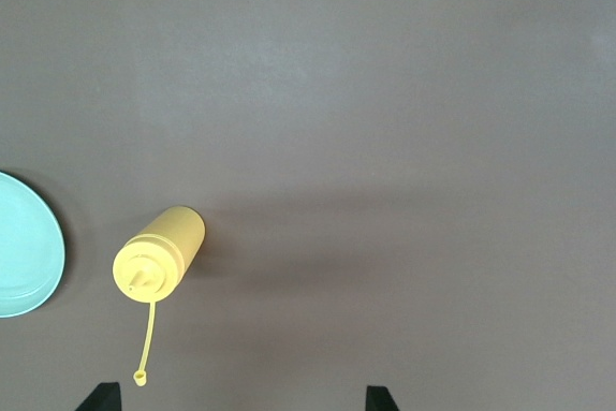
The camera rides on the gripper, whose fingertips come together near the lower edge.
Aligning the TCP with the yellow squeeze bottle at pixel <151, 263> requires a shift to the left.
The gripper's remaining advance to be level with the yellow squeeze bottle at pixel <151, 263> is 8.7 inches.
